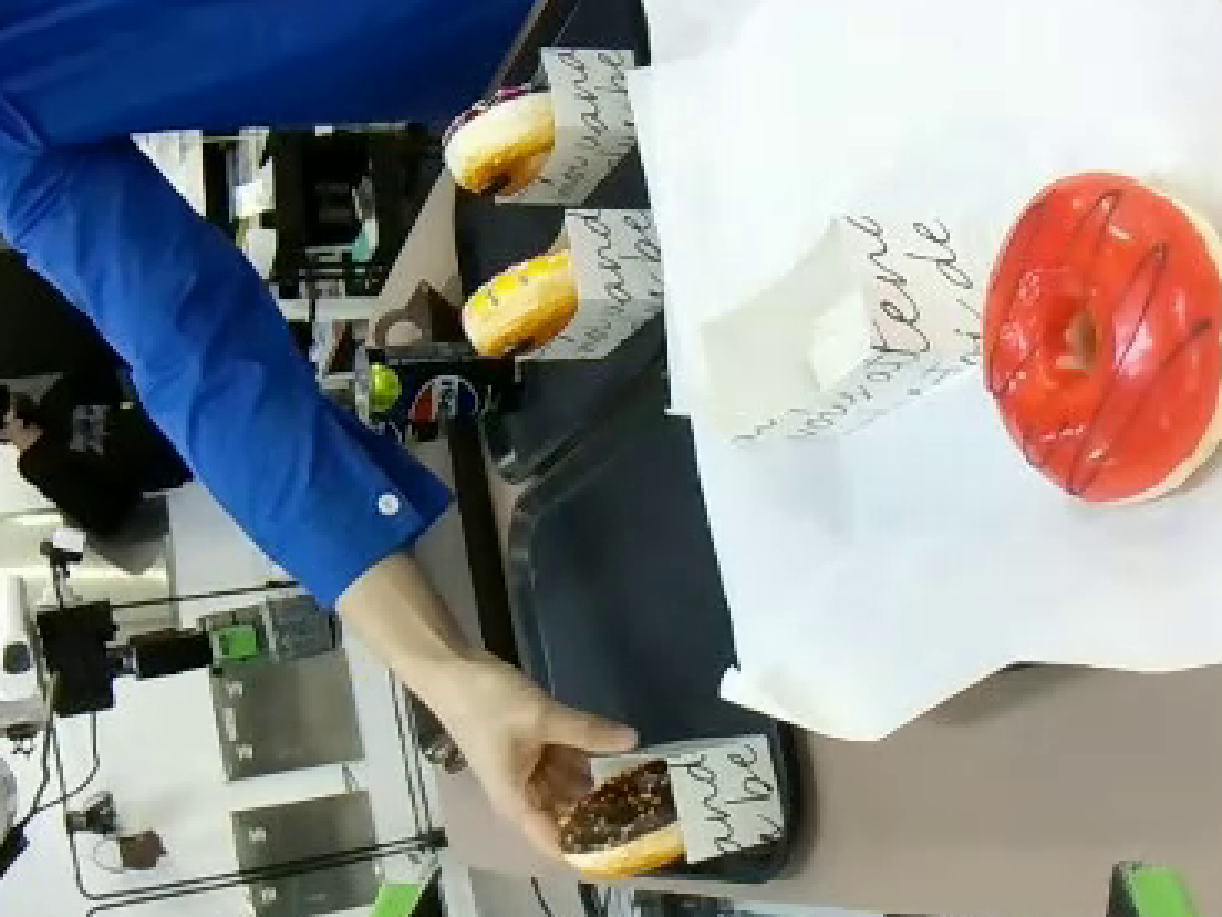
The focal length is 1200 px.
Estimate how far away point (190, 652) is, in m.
0.852
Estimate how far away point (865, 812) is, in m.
0.525
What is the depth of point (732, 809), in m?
0.575
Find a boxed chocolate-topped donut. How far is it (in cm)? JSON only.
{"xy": [625, 809], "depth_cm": 61.3}
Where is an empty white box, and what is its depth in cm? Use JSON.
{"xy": [825, 320], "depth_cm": 41.5}
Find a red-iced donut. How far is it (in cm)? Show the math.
Location: (1114, 340)
Opposite edges: (1117, 177), (1117, 503)
Size in pixels = 503 − 177 = 326 px
True size ≈ 9.2 cm
Depth = focal length × true size / size in pixels = 1200 × 9.2 / 326 = 33.9 cm
